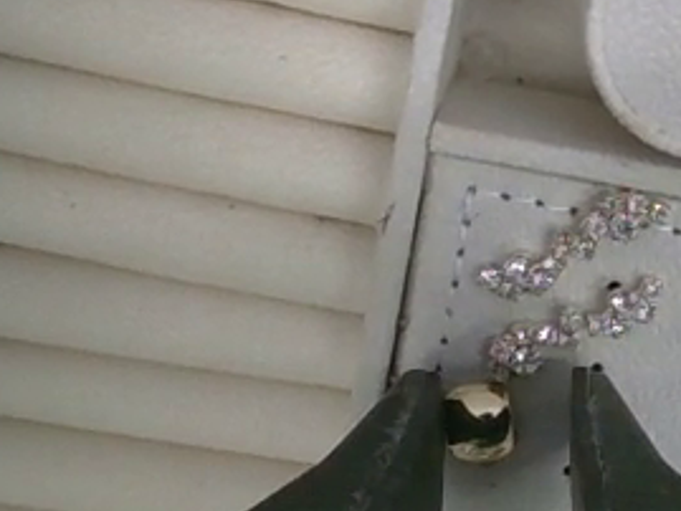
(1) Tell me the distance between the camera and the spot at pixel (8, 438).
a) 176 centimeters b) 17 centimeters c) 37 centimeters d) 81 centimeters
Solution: b)
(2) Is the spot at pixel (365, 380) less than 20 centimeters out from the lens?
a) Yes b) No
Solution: a)
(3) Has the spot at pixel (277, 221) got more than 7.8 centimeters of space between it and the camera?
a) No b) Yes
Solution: b)
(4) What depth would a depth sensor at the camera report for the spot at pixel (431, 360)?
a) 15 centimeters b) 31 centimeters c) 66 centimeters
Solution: a)
